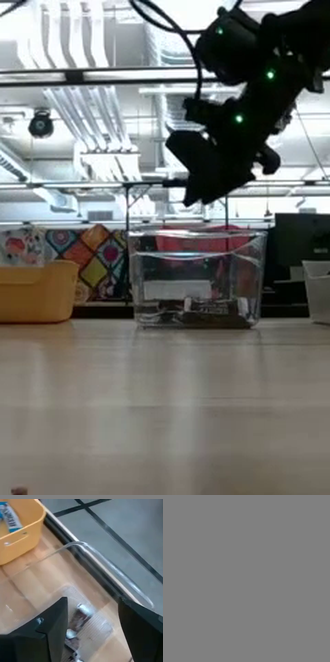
What lateral offset do the fingertips have to make up to be aligned with the dark brown sweets near (77, 623)? (in centimeters)
2.2cm left

Would moving the gripper 6cm in its pointing direction leave it still before the dark brown sweets near (77, 623)? Answer yes or no.
Yes

Self-check: in my camera frame, up or down to aim at the dark brown sweets near (77, 623)?
Down

